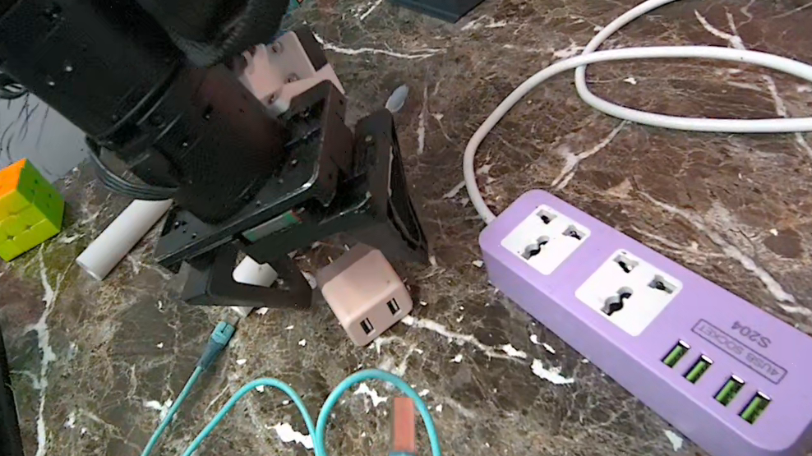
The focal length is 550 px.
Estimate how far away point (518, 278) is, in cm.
28.1
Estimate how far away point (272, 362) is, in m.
0.331
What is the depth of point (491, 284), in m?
0.316
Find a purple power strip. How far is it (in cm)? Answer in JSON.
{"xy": [717, 363], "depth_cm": 21.6}
